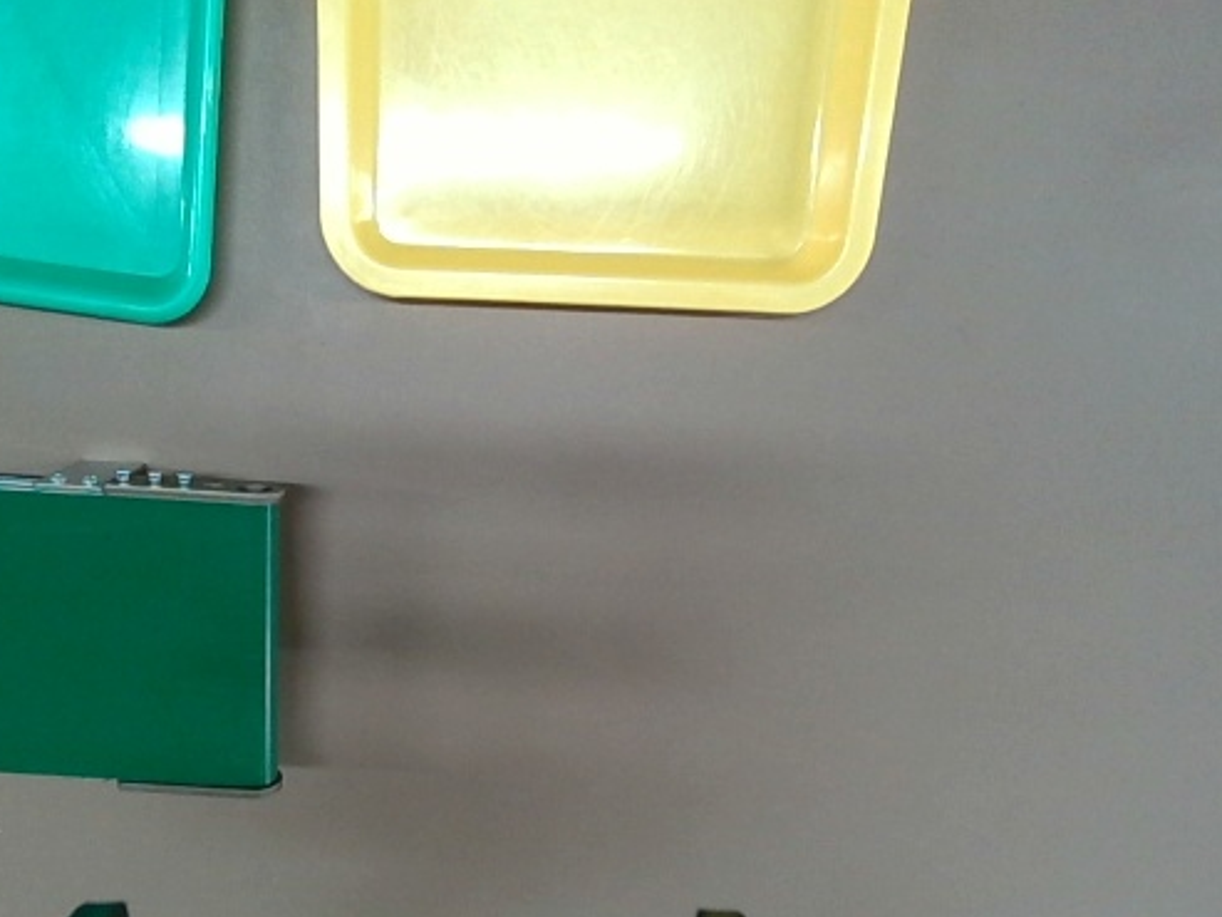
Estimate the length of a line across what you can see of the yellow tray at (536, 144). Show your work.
Actual span ≈ 26.2 cm
Edge pixels: (320, 148), (886, 148)
Span in the image = 886 − 320 = 566 px
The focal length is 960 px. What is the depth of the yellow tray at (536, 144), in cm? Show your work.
Depth = focal length × actual span ÷ span in the image = 960 × 26.2 ÷ 566 = 44.4 cm
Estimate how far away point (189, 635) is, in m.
0.471
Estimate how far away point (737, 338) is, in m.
0.495
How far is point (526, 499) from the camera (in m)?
0.519
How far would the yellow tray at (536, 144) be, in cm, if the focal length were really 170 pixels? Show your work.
Depth = focal length × actual span ÷ span in the image = 170 × 26.2 ÷ 566 = 7.9 cm
